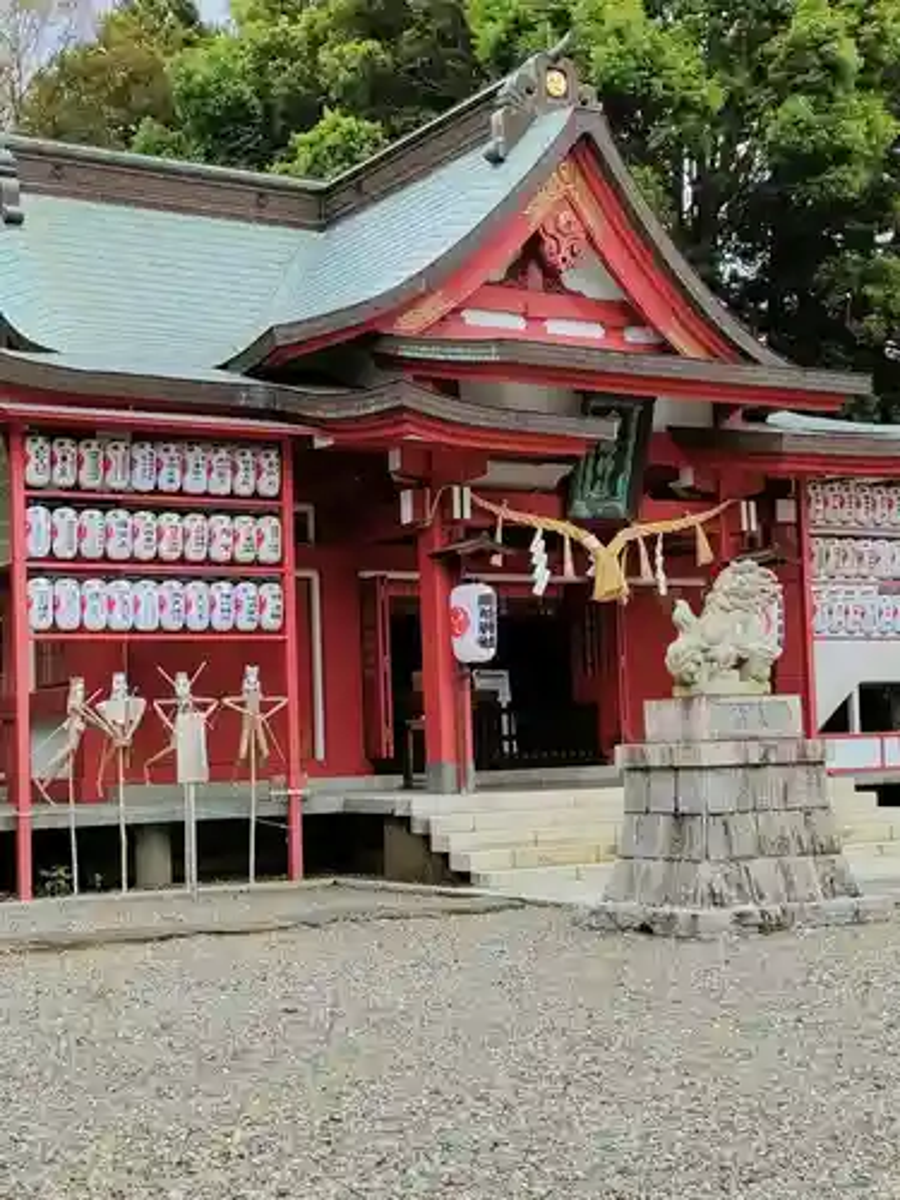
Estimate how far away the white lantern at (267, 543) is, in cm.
1379.7
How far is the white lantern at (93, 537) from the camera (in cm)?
1307.0
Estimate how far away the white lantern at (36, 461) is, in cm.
1302.3
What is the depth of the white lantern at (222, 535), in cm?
1357.8
